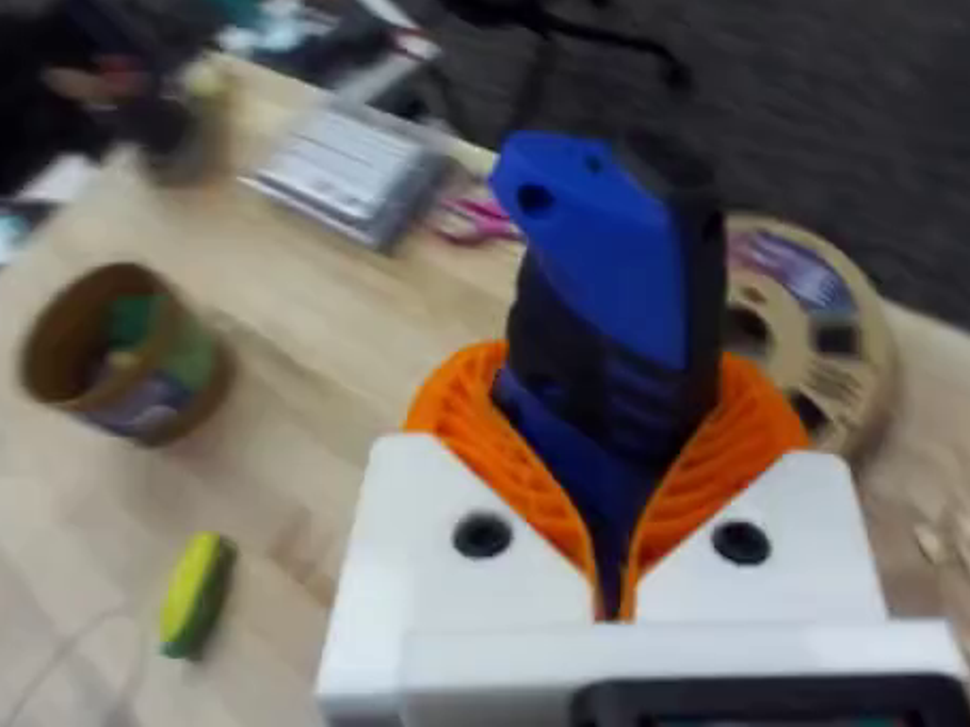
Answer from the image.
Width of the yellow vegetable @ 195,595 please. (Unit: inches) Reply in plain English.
Measured across, the yellow vegetable @ 195,595 comes to 1.7 inches.
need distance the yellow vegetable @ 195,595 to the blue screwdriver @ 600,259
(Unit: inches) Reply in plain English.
The straight-line distance between the yellow vegetable @ 195,595 and the blue screwdriver @ 600,259 is 21.7 inches.
